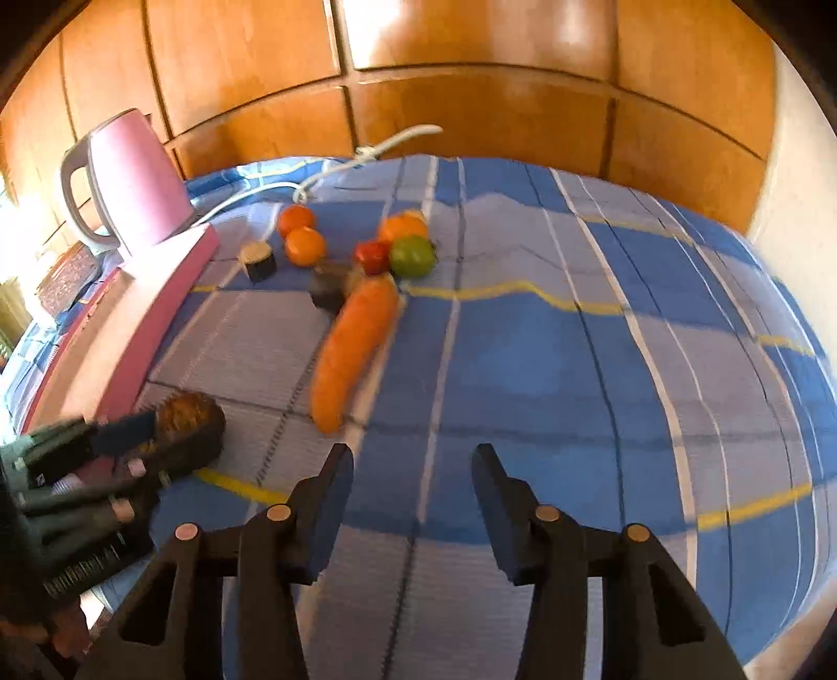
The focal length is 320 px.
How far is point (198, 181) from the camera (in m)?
0.437
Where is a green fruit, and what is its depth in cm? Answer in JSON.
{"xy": [411, 256], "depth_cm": 22.2}
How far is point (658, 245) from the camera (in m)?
0.256
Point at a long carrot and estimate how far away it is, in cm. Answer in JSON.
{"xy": [364, 322], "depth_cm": 17.8}
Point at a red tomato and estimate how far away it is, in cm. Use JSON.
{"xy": [370, 253], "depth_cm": 23.3}
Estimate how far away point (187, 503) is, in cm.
12.9
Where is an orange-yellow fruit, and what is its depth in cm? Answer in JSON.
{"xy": [294, 216], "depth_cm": 27.1}
